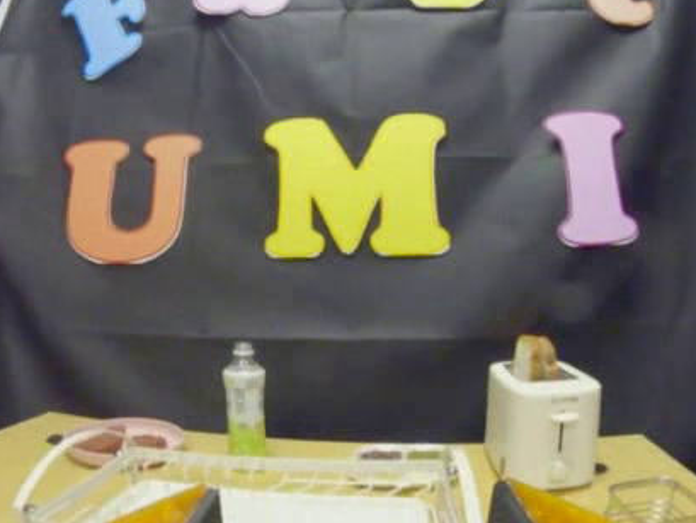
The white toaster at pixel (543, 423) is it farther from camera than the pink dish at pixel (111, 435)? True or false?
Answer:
false
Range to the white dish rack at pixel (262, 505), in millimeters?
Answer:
577 mm
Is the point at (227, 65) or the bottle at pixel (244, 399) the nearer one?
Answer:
the bottle at pixel (244, 399)
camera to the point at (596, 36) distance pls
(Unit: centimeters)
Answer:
102.9 cm
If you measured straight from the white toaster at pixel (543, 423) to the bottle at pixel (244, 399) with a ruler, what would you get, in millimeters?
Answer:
410 mm
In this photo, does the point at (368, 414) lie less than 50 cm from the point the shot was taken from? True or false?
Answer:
false
